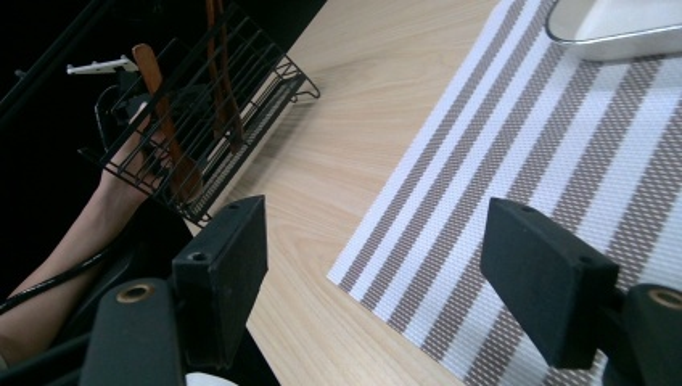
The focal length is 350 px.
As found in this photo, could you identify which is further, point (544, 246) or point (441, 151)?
point (441, 151)

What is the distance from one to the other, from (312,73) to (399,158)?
0.301m

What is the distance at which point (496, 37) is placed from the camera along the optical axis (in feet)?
0.775

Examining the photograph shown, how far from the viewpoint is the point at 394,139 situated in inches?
9.94

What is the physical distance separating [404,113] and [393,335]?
0.163 meters

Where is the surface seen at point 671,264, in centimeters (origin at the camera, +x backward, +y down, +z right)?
(-10.7, 2.2, 10.2)

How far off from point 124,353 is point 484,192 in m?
0.160

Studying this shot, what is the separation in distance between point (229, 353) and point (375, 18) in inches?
17.63

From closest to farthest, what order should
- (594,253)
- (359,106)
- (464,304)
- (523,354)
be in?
(594,253)
(523,354)
(464,304)
(359,106)

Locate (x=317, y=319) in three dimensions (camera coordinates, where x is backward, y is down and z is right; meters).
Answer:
(-0.202, 0.073, -0.013)

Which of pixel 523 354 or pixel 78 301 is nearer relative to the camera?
pixel 523 354

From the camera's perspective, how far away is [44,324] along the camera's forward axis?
1.416ft

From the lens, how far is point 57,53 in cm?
90.8

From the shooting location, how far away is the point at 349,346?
0.175 meters

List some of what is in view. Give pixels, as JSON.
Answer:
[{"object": "basket", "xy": [200, 119]}]

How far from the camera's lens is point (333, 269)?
218 millimetres

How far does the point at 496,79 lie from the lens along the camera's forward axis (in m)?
0.213

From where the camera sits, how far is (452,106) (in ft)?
0.747
